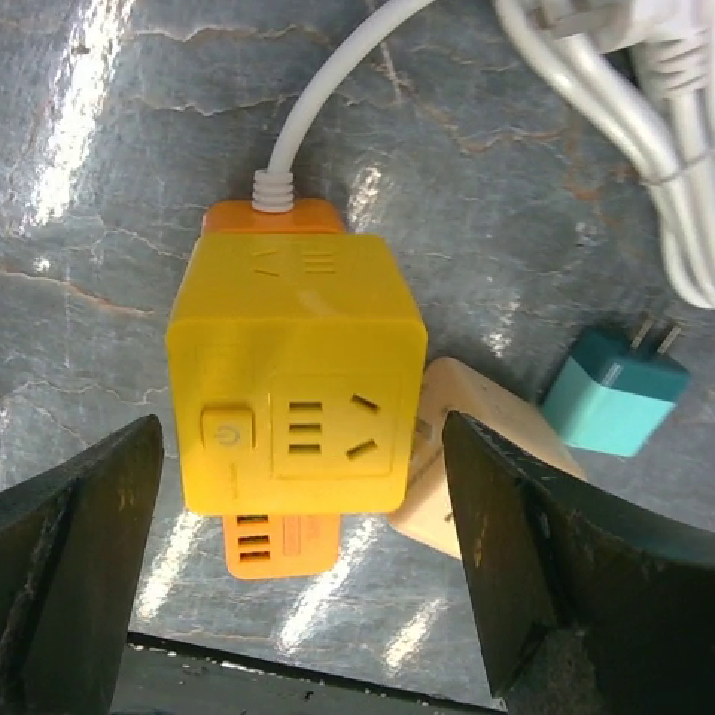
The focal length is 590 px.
what sideways direction should the small teal plug move in to be centred in the image horizontally?
a: right
b: left
b
In terms of the image's left and right, which way does the yellow cube socket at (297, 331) go to reach the small teal plug?
a: right
b: left
a
Seen from the camera, does the yellow cube socket appear farther or closer than the small teal plug?
a: farther
b: closer
b
